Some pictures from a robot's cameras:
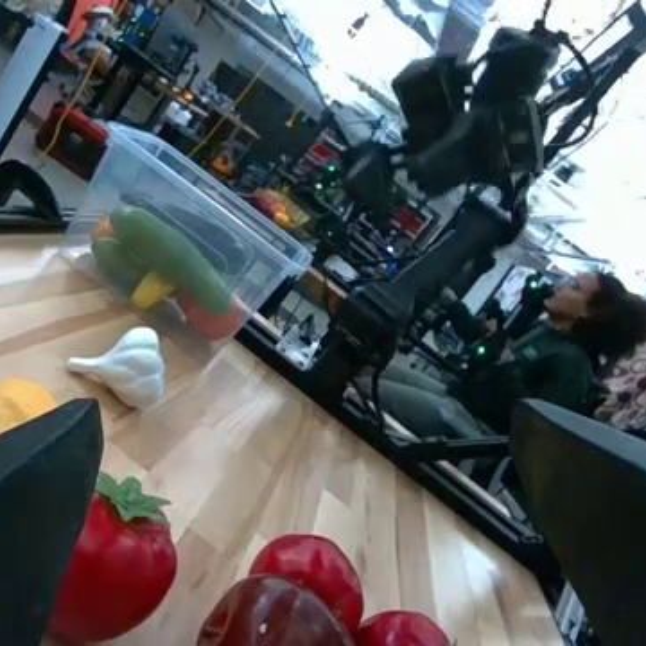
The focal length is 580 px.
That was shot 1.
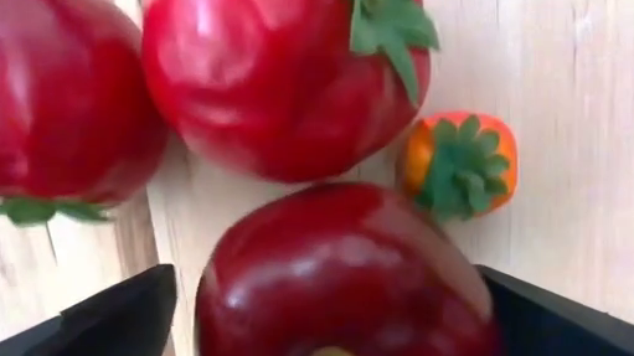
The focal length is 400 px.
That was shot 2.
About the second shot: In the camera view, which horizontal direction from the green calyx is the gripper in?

Left.

